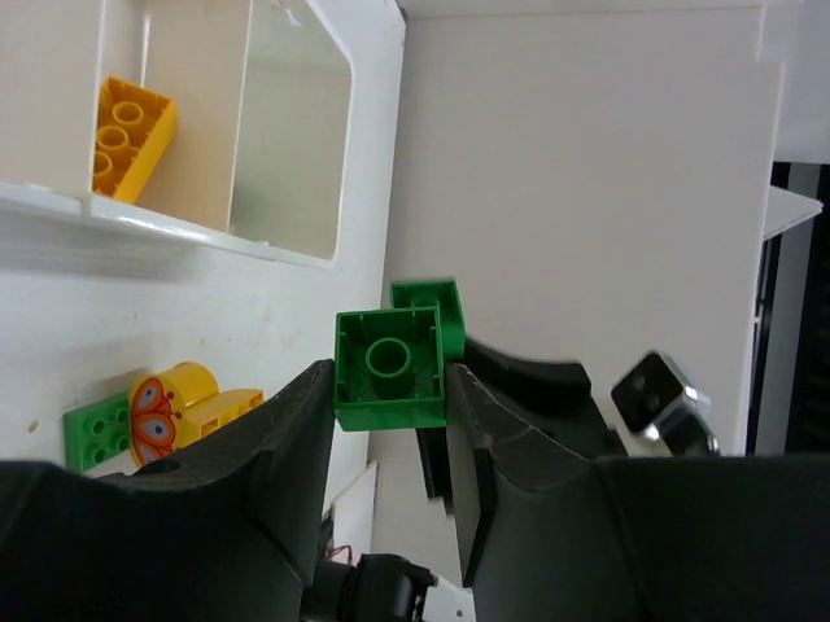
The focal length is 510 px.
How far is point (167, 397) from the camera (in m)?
0.28
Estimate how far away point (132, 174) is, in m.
0.23
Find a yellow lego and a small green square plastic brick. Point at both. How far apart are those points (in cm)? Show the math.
Yellow lego: at (136, 117), depth ≈ 25.0 cm
Small green square plastic brick: at (387, 357), depth ≈ 15.4 cm
Offset in the image plane ≈ 17.2 cm
Depth offset = 25.0 − 15.4 = 9.6 cm
Straight-line distance = √(offset in the image plane² + depth offset²) = √(17.2² + 9.6²) = 19.7 cm
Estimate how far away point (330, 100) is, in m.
0.33
